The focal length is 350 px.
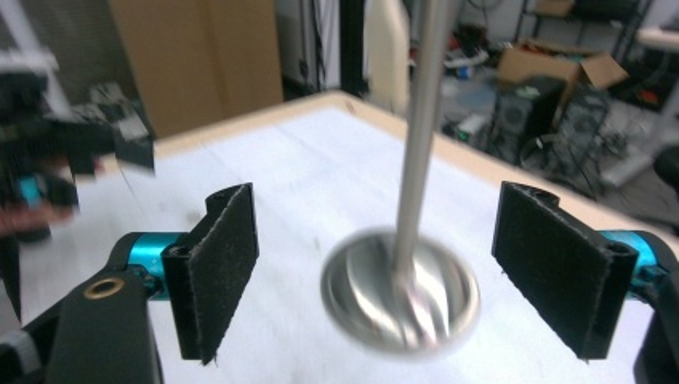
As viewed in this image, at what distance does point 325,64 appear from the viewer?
139.6 centimetres

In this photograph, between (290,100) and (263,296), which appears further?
(290,100)

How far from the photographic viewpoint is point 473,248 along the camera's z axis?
369mm

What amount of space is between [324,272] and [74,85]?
243.9cm

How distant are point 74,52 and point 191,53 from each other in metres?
0.86

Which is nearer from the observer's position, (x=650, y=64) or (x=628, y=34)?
(x=650, y=64)

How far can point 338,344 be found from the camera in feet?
0.93

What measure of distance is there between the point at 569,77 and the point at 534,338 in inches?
94.98

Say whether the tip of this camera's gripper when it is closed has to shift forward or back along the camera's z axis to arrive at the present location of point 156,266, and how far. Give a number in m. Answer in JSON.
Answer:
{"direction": "back", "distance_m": 0.042}

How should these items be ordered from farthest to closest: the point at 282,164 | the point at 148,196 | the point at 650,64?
the point at 650,64 → the point at 282,164 → the point at 148,196

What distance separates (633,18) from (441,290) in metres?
3.00

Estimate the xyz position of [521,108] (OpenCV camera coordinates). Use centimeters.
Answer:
(81.4, -37.4, 155.1)

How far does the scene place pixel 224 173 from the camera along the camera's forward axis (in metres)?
0.50

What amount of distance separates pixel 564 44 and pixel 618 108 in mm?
1102

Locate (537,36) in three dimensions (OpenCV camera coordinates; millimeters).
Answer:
(1698, -1336, 2967)

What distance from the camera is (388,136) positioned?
0.58m

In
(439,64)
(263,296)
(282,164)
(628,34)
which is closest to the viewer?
(439,64)

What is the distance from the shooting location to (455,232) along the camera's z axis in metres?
0.39

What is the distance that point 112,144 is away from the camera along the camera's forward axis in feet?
0.98

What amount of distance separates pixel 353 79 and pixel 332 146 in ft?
3.36

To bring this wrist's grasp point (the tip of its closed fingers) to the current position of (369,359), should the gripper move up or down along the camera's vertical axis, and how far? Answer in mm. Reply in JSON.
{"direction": "down", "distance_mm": 126}

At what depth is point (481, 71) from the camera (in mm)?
3010

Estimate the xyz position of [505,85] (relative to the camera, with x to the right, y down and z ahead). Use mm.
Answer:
(1237, -790, 2585)

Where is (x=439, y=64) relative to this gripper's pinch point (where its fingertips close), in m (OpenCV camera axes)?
(0.052, -0.084, 0.100)

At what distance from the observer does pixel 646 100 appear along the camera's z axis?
193.8 centimetres

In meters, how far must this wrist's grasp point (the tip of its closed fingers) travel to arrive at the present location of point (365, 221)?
0.30

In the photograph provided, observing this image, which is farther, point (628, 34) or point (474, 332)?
point (628, 34)
